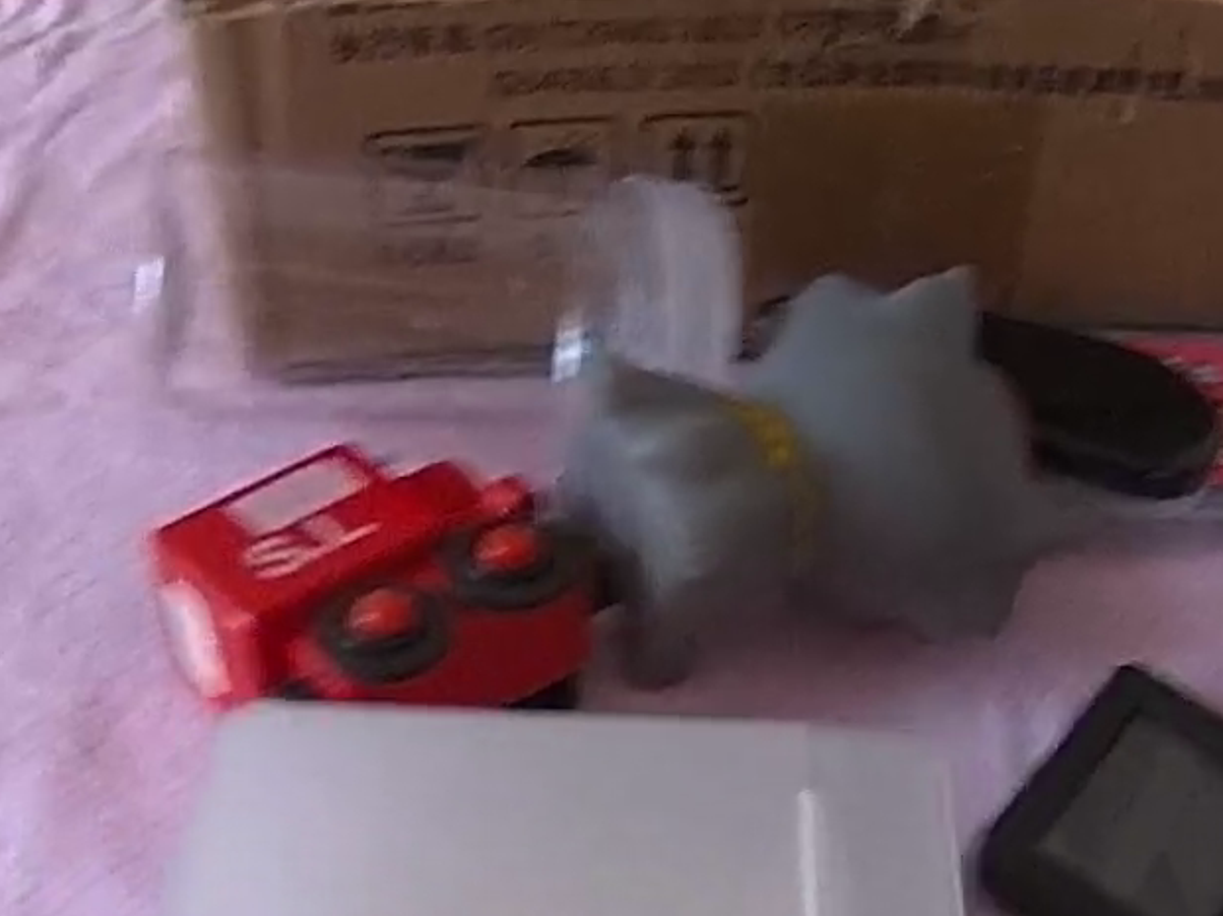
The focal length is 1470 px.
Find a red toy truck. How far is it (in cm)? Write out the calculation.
Pixel: (333, 582)
Endpoints: (156, 574), (593, 577)
Size in pixels = sqrt((593 - 156)^2 + (577 - 574)^2) = 437 px
Actual size: about 6.2 cm
Depth = focal length * actual size / size in pixels = 1470 * 6.2 / 437 = 20.9 cm
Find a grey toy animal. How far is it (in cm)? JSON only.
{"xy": [869, 485], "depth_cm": 20.2}
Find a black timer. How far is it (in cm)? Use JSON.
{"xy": [1164, 850], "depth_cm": 18.6}
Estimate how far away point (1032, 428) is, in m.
0.228
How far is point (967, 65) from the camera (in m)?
0.236
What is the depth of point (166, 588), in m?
0.212
